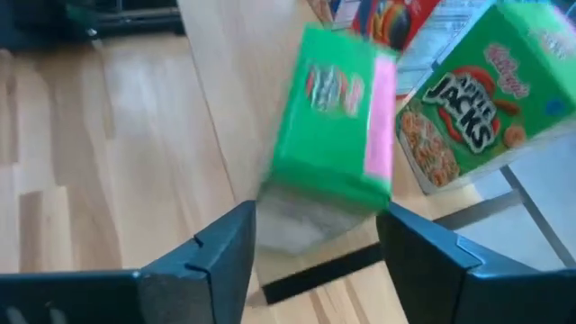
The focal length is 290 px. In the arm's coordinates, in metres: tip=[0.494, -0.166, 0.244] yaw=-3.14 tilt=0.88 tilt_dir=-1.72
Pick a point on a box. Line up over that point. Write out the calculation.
Box: at (332, 117)
Going straight down, the gripper lands at: (322, 211)
Gap right in the picture ≈ -0.002 m
Gap up in the picture ≈ 0.026 m
Picture right, in the arm's axes = (cos(yaw), sin(yaw)) = (cos(-3.14), sin(-3.14)) = (-1.000, -0.002)
Picture up, in the arm's axes = (-sin(yaw), cos(yaw)) = (0.002, -1.000)
Move = gap right × picture right + gap up × picture up = -0.002 × (-1.000, -0.002) + 0.026 × (0.002, -1.000) = (0.002, -0.026) m
Target = tip + move = (0.494, -0.166) + (0.002, -0.026) = (0.496, -0.192) m
Distance to move = √(0.002² + (-0.026)²) = 0.026 m
Lined up before the move (within 0.02 m)? 0.026 ≥ 0.02, so no
